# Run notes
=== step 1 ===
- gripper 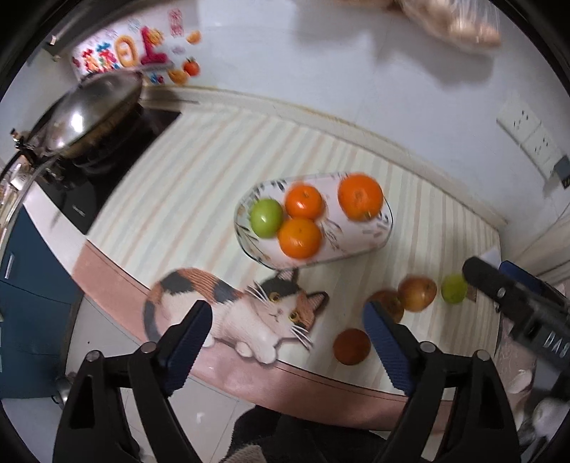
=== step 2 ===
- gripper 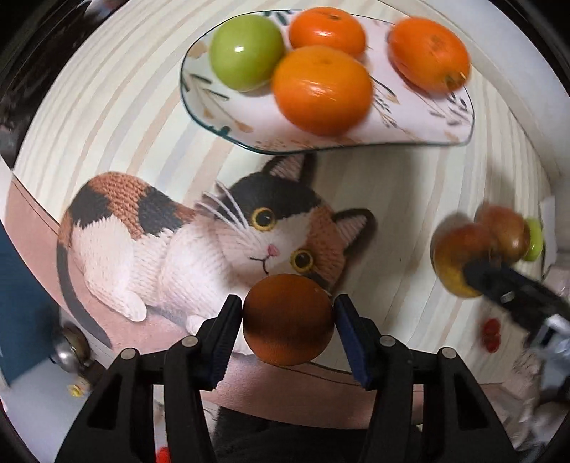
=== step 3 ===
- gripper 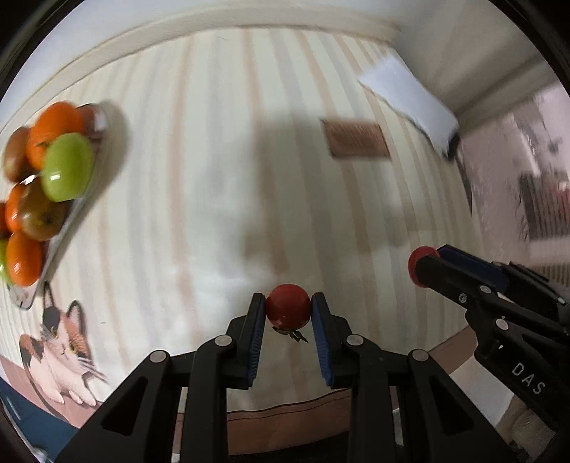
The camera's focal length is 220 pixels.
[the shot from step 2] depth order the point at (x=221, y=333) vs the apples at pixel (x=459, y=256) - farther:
The apples at pixel (x=459, y=256)
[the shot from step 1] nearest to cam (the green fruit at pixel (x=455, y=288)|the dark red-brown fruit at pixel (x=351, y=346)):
The dark red-brown fruit
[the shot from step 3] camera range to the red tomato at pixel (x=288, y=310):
0.111 m
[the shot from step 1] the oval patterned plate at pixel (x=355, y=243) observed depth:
0.362 m
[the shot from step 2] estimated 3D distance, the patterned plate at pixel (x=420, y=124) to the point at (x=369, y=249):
0.123 m
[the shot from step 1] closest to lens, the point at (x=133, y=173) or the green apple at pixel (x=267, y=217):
The green apple at pixel (x=267, y=217)
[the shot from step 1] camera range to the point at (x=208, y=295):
0.320 m
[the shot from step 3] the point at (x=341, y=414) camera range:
0.174 m
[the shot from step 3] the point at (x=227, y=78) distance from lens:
0.193 m
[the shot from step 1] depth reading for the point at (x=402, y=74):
0.273 m
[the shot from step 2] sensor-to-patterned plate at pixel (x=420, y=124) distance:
0.148 m
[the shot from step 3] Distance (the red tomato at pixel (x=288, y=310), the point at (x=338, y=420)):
0.177 m
